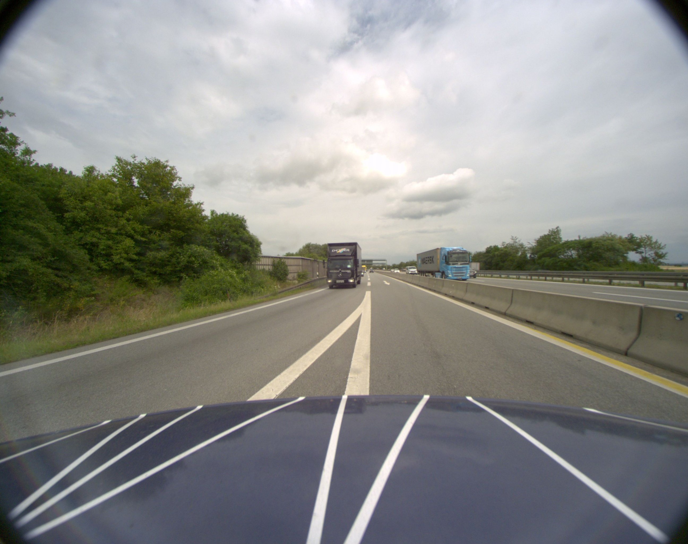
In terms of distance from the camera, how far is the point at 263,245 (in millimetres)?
18531

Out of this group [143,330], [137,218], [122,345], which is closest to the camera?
[122,345]

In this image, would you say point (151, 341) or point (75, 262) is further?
point (75, 262)

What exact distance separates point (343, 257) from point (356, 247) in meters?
1.99

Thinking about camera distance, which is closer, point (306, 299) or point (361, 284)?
point (306, 299)

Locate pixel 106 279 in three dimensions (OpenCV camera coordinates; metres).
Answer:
(-11.15, 0.20, 11.28)

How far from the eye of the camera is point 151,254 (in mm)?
12075

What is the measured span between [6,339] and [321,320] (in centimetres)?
820

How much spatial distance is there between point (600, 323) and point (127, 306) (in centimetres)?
1545

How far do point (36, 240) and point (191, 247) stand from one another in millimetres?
5633

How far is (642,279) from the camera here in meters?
14.7

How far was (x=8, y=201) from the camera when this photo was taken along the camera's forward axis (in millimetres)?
7908

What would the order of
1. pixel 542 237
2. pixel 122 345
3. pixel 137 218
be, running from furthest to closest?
pixel 542 237 → pixel 137 218 → pixel 122 345

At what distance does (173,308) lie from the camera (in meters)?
12.1

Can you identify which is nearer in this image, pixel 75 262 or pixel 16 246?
pixel 16 246

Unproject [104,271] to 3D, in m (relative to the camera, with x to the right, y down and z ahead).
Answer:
(-11.89, -0.15, 11.92)

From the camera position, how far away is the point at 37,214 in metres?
8.56

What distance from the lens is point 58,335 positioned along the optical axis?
7497mm

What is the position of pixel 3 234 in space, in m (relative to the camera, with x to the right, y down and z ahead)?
(-10.76, -1.28, 7.61)

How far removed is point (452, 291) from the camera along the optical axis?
1258 centimetres

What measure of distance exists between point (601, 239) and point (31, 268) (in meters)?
73.0

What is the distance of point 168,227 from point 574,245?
69.2 m

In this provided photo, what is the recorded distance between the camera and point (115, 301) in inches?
402
